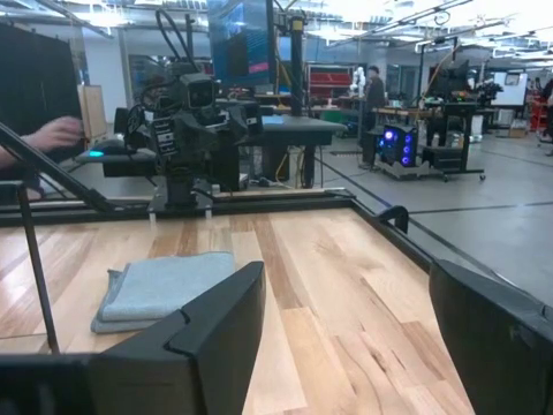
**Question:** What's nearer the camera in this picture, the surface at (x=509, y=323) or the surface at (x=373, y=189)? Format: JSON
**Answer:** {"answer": "surface at (x=509, y=323)"}

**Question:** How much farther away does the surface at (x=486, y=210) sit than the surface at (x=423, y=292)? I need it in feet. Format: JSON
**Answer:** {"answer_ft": 10.0}

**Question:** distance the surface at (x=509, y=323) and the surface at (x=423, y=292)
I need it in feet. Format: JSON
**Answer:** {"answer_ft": 1.5}

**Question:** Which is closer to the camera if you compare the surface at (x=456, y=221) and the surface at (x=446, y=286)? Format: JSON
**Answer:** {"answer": "surface at (x=446, y=286)"}

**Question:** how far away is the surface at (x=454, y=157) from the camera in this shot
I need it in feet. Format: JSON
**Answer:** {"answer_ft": 15.1}

